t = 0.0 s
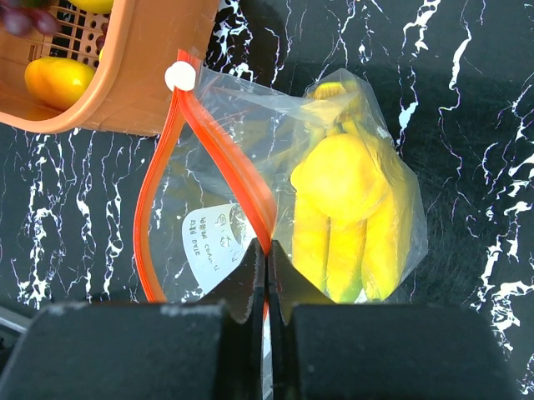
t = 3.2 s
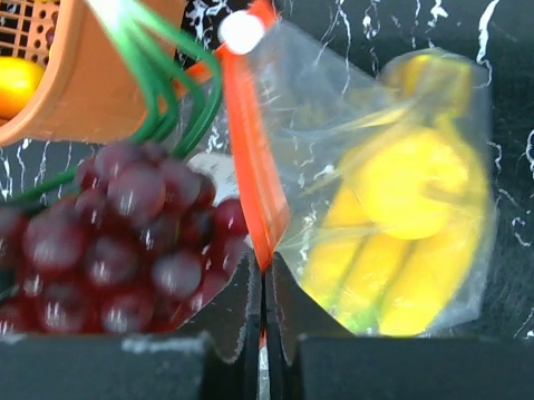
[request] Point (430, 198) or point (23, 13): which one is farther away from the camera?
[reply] point (23, 13)
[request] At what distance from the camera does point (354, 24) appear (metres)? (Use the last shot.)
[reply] 0.37
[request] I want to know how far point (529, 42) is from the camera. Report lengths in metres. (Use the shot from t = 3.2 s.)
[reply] 0.33
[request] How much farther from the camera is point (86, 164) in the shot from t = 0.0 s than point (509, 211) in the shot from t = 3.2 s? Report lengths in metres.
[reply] 0.12
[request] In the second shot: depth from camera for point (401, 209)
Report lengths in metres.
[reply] 0.25
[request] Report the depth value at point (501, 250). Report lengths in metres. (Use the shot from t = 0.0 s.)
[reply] 0.31
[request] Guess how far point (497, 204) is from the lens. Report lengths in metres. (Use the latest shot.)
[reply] 0.34
